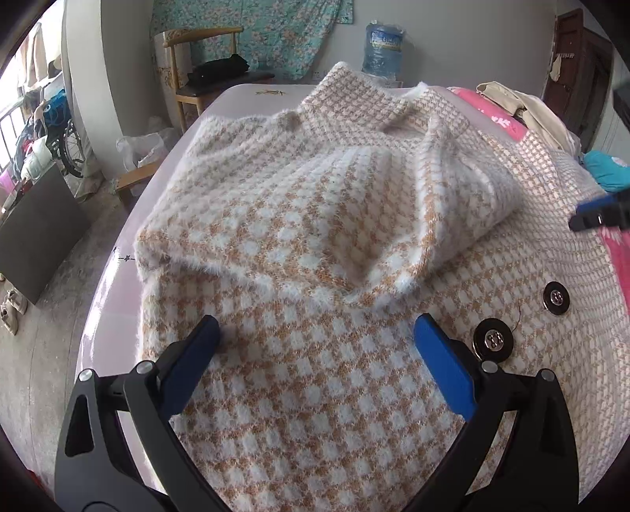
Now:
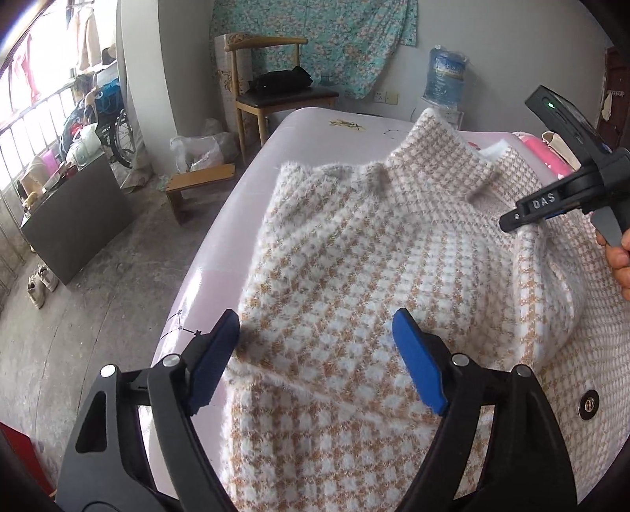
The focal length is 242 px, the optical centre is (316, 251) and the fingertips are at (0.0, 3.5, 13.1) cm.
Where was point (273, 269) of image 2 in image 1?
[181, 178]
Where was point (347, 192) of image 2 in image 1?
[253, 128]
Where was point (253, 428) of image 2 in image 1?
[159, 317]
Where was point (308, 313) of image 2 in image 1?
[205, 196]
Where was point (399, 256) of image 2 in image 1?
[298, 162]
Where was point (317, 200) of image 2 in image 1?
[227, 137]
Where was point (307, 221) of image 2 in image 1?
[217, 151]
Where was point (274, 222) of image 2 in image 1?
[189, 156]
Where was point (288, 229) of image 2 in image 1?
[199, 157]
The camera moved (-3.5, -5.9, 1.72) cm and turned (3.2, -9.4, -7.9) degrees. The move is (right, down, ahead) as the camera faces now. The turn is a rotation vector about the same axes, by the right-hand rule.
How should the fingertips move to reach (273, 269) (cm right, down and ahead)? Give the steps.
Same point in image 1: (181, 178)
Lens distortion: too large to triangulate
Depth by eye ≈ 14.1 cm
Right of the camera = (x − centre x) × depth / focal length = (273 − 316) × 14.1 / 242 = -2.5 cm
Down from the camera = (y − centre y) × depth / focal length = (269 − 251) × 14.1 / 242 = 1.0 cm
Offset = (right, down, depth) − fingertips = (-2.5, 1.0, 14.1) − (0.0, 3.5, 13.1) = (-2.5, -2.5, 1.0) cm
Between the fingers? no
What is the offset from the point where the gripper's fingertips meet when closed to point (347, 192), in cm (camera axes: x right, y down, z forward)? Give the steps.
Same point in image 1: (253, 128)
Lens distortion: too large to triangulate
Depth by eye ≈ 19.9 cm
Right of the camera ≈ 2.6 cm
Down from the camera ≈ -5.0 cm
Offset = (right, down, depth) − fingertips = (2.6, -5.0, 19.9) − (0.0, 3.5, 13.1) = (2.6, -8.5, 6.8) cm
Between the fingers? no
